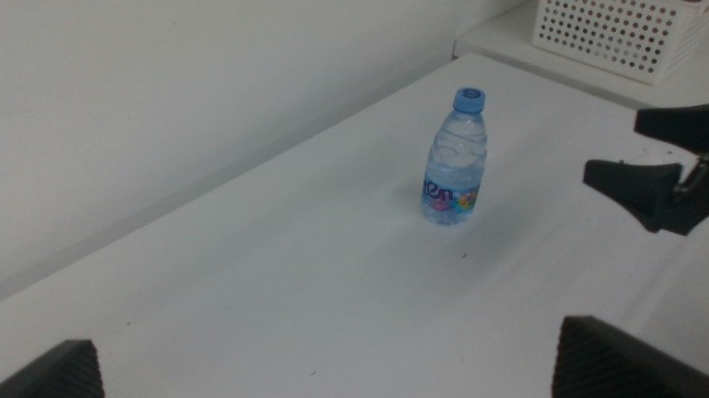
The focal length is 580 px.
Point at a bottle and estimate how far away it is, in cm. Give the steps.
Pixel: (454, 167)
Opposite edges: (430, 151), (484, 160)
Span in pixels = √((484 − 430)² + (160 − 151)²) = 55 px
Physical span ≈ 6.0 cm
Depth = focal length × physical span / span in pixels = 580 × 6.0 / 55 = 63.3 cm
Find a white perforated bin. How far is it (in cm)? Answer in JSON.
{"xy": [633, 37], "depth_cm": 87.4}
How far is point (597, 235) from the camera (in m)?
0.672
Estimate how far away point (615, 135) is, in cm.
81.6
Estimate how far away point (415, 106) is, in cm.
86.9
